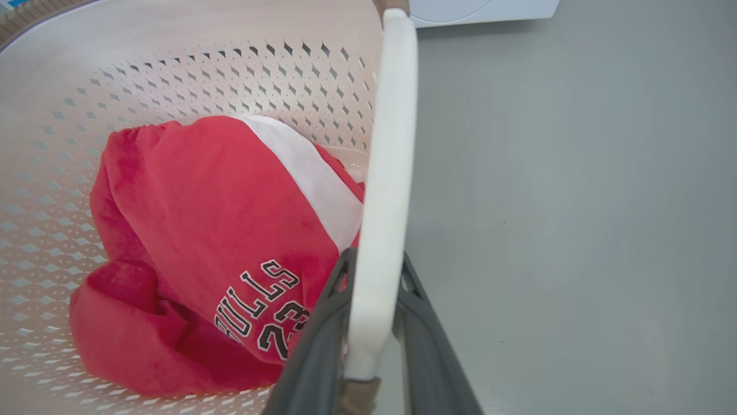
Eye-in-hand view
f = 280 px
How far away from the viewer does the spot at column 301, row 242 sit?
14.4 centimeters
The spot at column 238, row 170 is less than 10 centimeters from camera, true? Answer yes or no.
no
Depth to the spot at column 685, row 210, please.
21.2 centimeters
